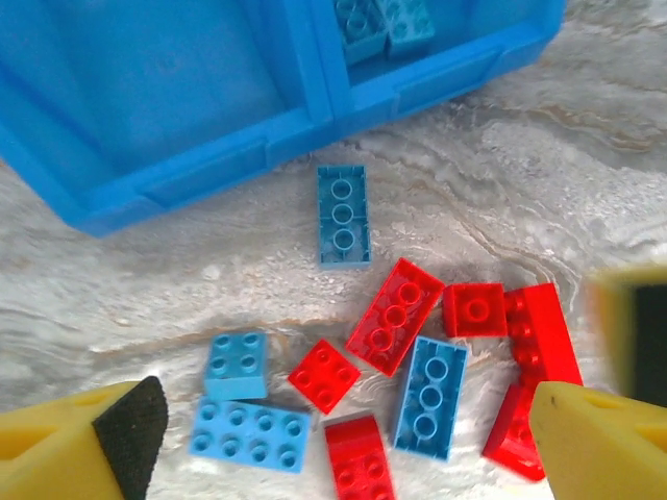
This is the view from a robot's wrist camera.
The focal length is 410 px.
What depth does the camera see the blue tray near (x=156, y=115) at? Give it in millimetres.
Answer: 281 millimetres.
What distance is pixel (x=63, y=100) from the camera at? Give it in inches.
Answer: 9.8 inches.
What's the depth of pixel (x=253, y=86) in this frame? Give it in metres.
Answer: 0.288 metres.
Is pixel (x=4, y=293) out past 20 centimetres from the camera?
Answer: Yes.
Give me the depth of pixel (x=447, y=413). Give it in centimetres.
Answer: 23.3 centimetres.
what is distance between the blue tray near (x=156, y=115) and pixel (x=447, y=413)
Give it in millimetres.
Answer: 270 millimetres.
